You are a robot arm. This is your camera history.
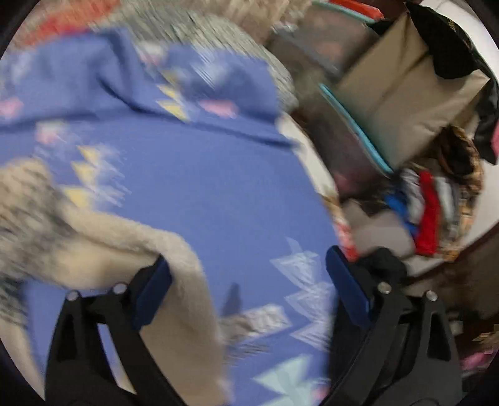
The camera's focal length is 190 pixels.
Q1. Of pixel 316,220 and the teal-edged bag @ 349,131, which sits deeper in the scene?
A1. The teal-edged bag @ 349,131.

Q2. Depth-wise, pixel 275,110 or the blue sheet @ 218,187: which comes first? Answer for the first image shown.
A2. The blue sheet @ 218,187.

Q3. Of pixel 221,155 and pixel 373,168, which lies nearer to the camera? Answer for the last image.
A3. Pixel 221,155.

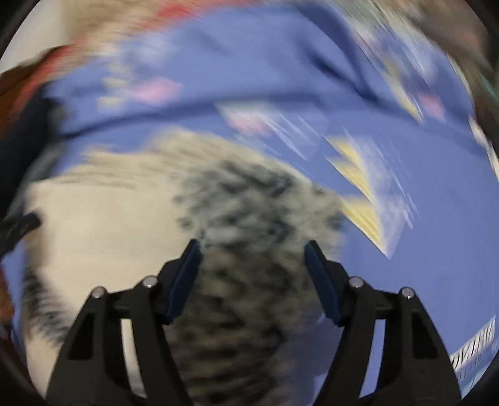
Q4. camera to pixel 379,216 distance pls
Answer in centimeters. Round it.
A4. Roughly 15cm.

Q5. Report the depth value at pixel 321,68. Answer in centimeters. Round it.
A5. Roughly 22cm.

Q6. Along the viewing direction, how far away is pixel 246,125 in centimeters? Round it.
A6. Roughly 23cm.

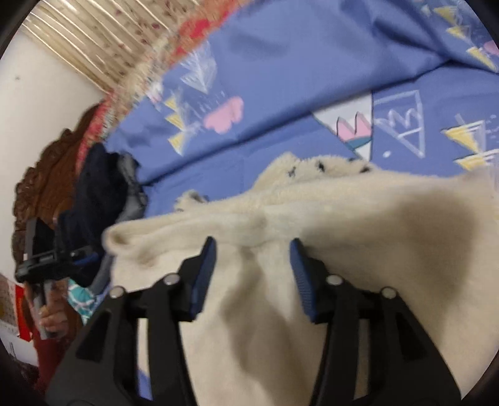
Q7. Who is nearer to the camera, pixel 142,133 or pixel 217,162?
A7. Pixel 217,162.

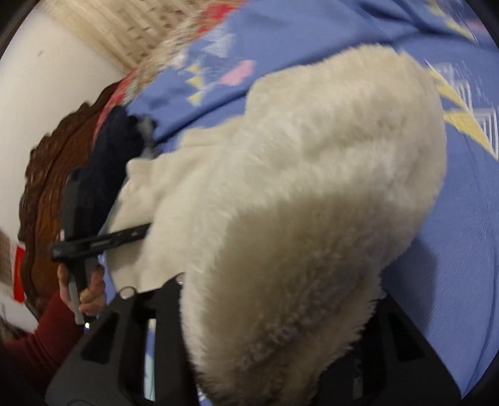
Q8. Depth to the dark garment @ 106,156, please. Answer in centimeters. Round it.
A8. Roughly 39cm.

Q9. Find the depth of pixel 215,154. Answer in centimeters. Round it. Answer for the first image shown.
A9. Roughly 35cm.

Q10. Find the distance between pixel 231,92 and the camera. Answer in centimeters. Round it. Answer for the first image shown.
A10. Roughly 38cm.

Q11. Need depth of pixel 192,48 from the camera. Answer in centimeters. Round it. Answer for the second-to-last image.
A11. Roughly 28cm.

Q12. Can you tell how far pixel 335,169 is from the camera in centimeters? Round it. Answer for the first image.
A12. Roughly 53cm.

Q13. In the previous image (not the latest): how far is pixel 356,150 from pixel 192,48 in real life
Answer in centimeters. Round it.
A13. Roughly 35cm.

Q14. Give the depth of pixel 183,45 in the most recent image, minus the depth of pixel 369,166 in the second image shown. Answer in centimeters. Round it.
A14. 18cm.

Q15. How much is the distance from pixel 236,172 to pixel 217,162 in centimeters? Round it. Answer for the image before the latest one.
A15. Roughly 5cm.

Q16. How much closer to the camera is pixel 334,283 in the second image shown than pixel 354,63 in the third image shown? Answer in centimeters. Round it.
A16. 8cm.

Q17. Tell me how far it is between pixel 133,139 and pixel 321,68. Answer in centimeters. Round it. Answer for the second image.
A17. Roughly 30cm.

